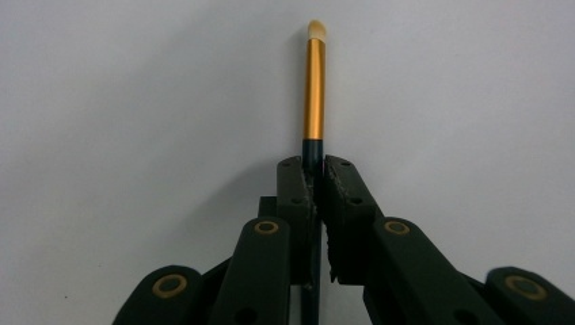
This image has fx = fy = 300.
Of the surface at column 305, row 260 and the surface at column 299, row 83, the one nearer the lens is the surface at column 305, row 260.
The distance from the camera to the surface at column 166, row 142 is 11.8 cm.
The z-distance from the camera to the surface at column 361, row 119 is 11.8 cm.
The surface at column 133, row 240 appears at a camera distance of 11.7 cm.
The scene depth at the surface at column 11, row 150 is 11.8 cm.
Along the camera's viewing axis, the surface at column 224, row 132 is 11.8 cm out.
